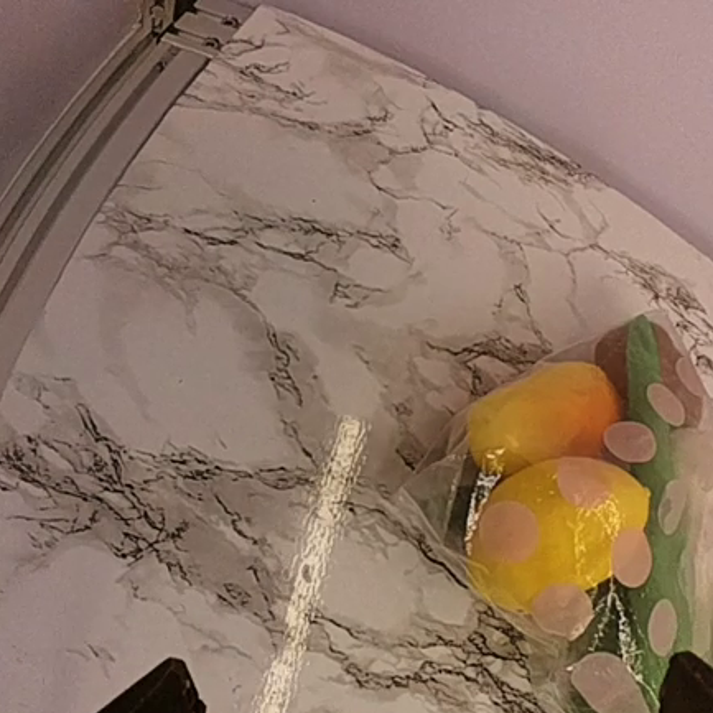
### Would the lemon at pixel (554, 531) have a bigger row number than the long green pod at pixel (649, 363) in an image array where row 0 is the top?
yes

### From the camera's view, is it false that the long green pod at pixel (649, 363) is to the left of the gripper?
yes

### If the long green pod at pixel (649, 363) gets towed away from the middle of the image, which side goes first, left or right?
right

### If this photo were cut into a left photo and a right photo, which one, right or left, would the lemon at pixel (554, 531) mostly fit into?
right

